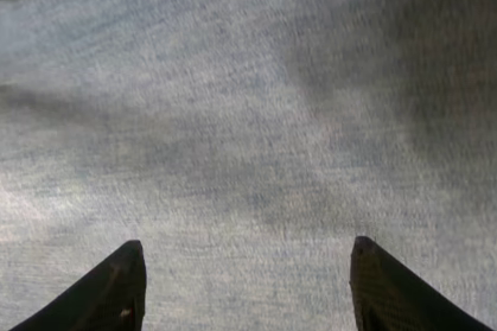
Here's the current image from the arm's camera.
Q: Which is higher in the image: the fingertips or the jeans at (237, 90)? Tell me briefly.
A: In the image, the jeans at (237, 90) appears higher than the fingertips.
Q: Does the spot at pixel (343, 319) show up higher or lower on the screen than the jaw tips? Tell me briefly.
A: In the 2D image, the spot at pixel (343, 319) appears lower than the jaw tips.
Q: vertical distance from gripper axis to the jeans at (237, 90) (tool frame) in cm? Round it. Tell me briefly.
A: Go 2 cm up.
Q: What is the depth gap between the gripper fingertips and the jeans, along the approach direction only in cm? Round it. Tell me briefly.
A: Still 8 cm.
